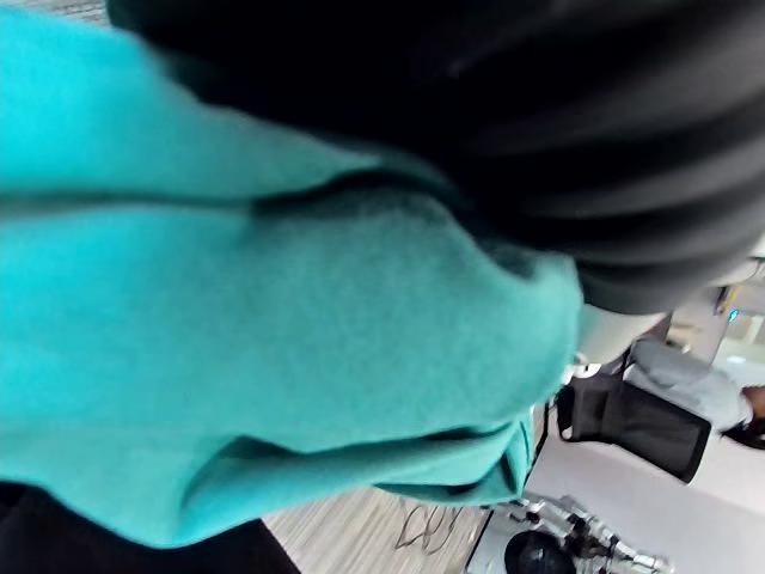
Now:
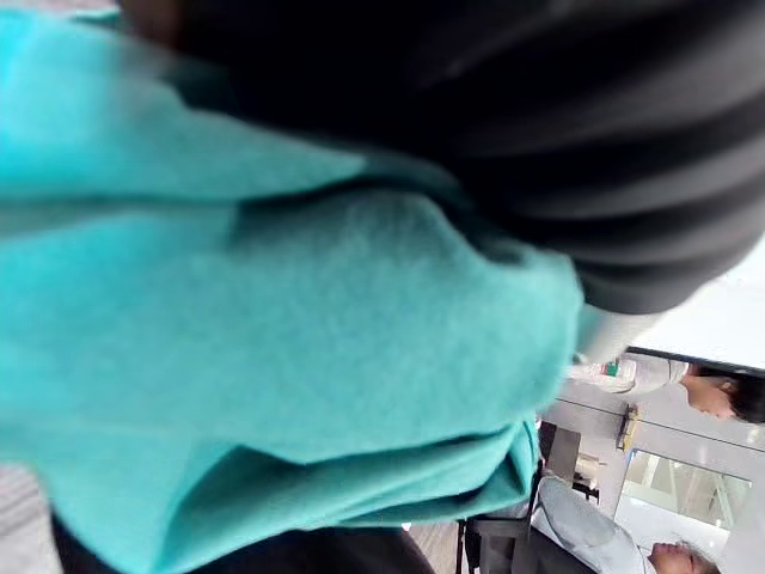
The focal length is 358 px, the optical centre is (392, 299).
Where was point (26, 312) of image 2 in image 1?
moved
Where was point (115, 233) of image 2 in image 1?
moved
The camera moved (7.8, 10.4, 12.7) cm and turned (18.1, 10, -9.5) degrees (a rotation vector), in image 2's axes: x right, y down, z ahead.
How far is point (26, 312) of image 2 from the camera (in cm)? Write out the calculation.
Match in image 1: it moved, so can't triangulate
Depth ≈ 5.3 cm
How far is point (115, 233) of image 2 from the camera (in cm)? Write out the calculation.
Match in image 1: it moved, so can't triangulate
Depth ≈ 5.4 cm
